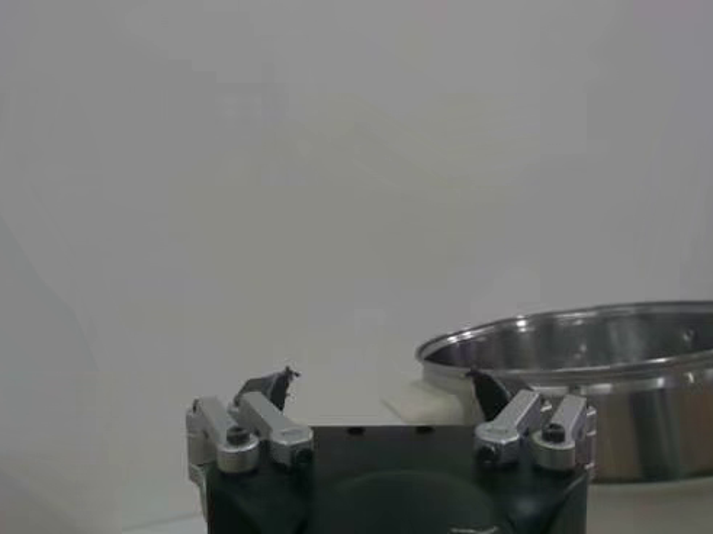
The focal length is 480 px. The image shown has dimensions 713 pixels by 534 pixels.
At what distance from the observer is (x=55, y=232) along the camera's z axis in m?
0.665

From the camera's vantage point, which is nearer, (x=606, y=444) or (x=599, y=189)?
(x=606, y=444)

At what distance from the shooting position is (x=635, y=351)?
507mm

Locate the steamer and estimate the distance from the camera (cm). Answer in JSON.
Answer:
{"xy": [646, 385], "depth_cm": 29.4}

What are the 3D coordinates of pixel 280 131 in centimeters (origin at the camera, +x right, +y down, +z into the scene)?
(-11.2, -20.1, 71.3)

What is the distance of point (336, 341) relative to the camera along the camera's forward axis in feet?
2.395

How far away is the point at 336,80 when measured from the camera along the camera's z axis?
0.726m

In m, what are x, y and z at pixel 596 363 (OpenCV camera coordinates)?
(0.265, 0.107, 0.527)

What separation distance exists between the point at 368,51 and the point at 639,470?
0.653 m

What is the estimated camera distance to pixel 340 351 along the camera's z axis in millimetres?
731

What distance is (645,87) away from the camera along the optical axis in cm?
82.0

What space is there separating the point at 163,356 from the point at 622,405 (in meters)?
0.598

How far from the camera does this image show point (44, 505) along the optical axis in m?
0.670

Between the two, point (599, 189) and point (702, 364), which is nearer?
point (702, 364)

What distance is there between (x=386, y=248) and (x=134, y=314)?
38.3 cm

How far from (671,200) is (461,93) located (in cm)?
41.8

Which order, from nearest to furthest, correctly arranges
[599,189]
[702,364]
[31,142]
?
[702,364], [31,142], [599,189]

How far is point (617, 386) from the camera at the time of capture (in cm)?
29.7
